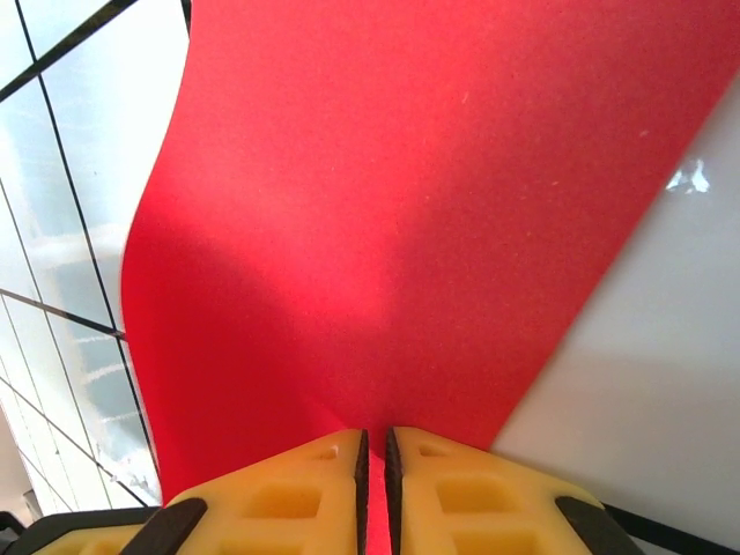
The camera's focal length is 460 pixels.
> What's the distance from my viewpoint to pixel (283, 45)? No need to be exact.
About 8 centimeters from the camera.
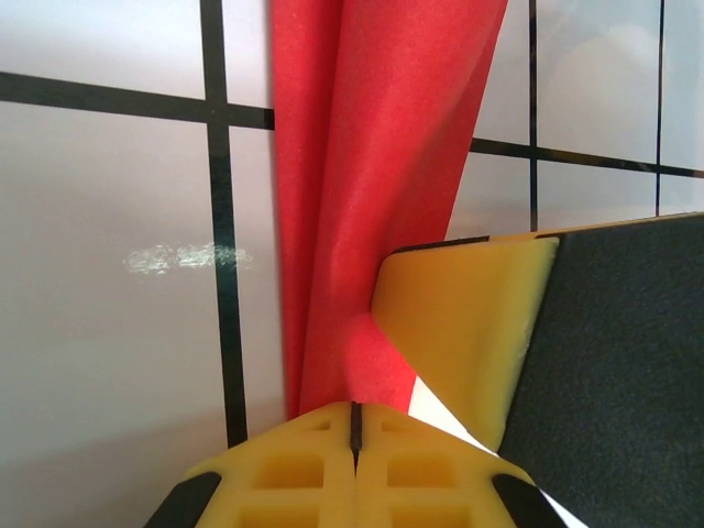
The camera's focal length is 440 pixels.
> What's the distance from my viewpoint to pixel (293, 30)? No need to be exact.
About 8 centimeters from the camera.
